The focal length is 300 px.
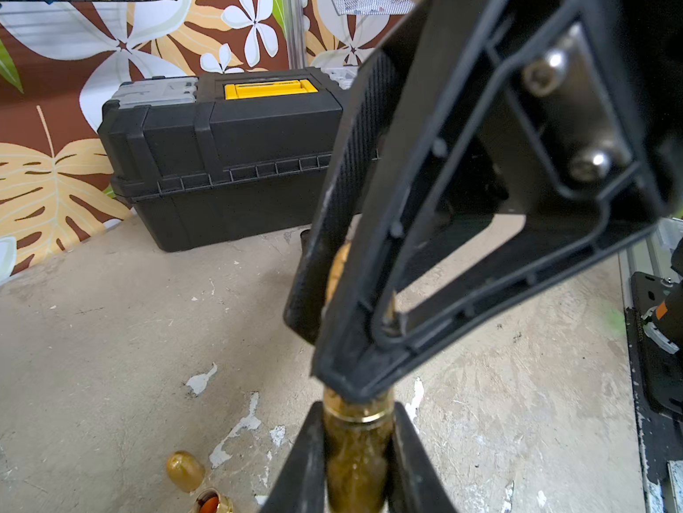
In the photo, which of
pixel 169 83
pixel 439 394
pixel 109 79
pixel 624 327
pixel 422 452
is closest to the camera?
pixel 422 452

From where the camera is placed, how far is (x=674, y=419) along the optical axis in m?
0.26

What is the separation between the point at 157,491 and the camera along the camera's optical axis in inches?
9.69

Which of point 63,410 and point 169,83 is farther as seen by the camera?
point 169,83

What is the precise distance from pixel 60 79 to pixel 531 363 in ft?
2.26

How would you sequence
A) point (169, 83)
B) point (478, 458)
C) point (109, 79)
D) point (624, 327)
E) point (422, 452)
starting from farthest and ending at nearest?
point (109, 79) → point (169, 83) → point (624, 327) → point (478, 458) → point (422, 452)

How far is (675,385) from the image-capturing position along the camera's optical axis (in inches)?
10.78

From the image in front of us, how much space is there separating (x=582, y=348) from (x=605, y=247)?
0.35 metres

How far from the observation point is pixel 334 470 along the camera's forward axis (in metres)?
0.08

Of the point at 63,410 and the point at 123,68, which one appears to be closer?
the point at 63,410

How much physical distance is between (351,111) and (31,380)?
1.374ft

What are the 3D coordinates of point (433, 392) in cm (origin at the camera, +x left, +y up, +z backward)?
(-9.2, -12.6, -29.1)

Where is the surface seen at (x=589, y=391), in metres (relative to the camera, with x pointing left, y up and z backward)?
(-0.250, -0.127, -0.284)

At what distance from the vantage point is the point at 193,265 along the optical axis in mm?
433

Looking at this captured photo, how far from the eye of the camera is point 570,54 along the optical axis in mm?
47

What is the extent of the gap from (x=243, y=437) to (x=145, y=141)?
0.31m

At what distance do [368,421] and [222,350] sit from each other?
0.976 feet

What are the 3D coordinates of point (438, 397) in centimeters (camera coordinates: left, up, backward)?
(-9.6, -12.9, -28.7)

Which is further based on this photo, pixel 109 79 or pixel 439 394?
pixel 109 79

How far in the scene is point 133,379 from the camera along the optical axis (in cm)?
31.3

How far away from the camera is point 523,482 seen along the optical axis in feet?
0.77

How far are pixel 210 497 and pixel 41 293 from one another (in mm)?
375

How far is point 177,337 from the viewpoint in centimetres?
34.7
